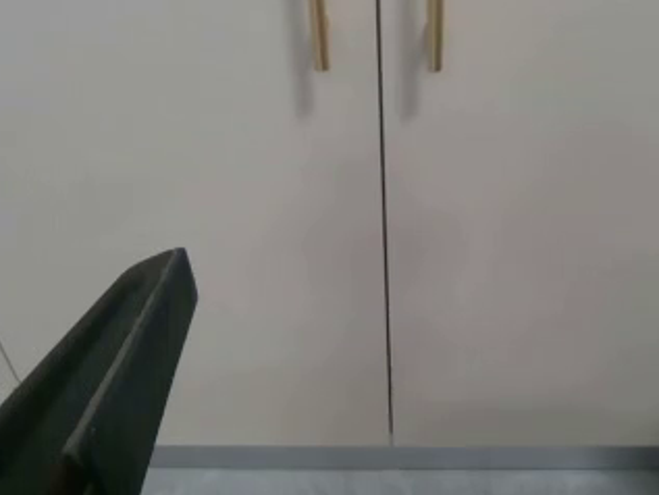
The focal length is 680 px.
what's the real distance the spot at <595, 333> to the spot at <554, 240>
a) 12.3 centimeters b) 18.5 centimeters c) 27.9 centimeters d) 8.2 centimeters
a) 12.3 centimeters
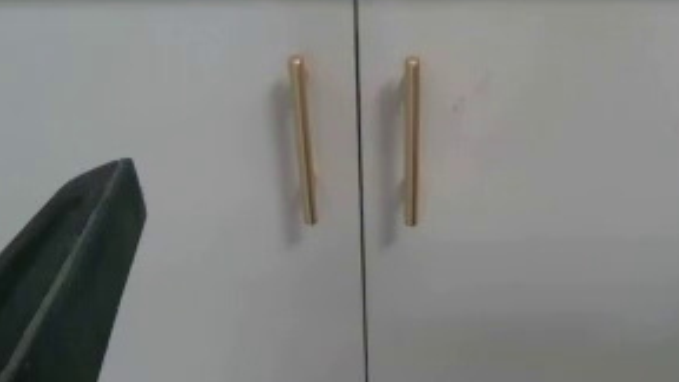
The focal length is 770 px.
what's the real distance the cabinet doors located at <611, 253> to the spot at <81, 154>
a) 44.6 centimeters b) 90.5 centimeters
a) 44.6 centimeters
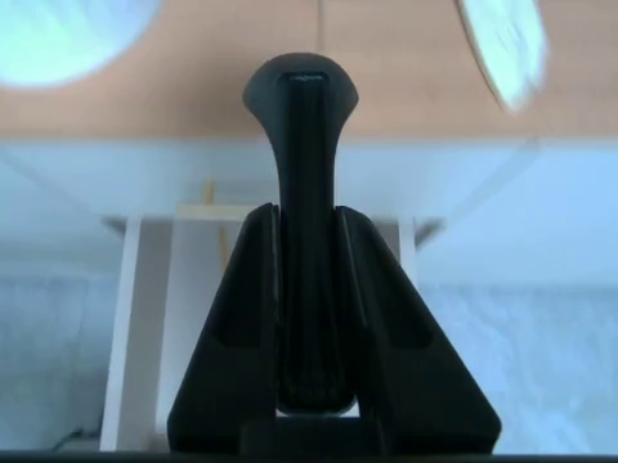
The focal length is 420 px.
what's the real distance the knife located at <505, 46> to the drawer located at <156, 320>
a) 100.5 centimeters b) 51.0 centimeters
b) 51.0 centimeters
